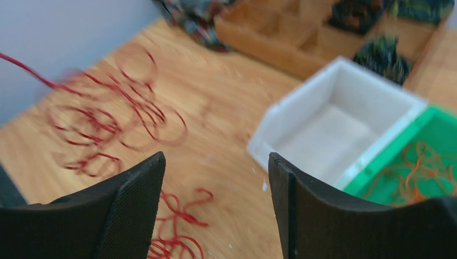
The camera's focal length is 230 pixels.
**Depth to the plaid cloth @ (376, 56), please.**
Around 339 mm

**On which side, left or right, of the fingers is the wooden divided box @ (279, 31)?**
Right

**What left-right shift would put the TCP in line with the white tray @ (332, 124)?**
167 mm to the right

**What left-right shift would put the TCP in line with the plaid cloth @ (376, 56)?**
227 mm to the right

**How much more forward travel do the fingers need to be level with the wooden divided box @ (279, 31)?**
Around 380 mm

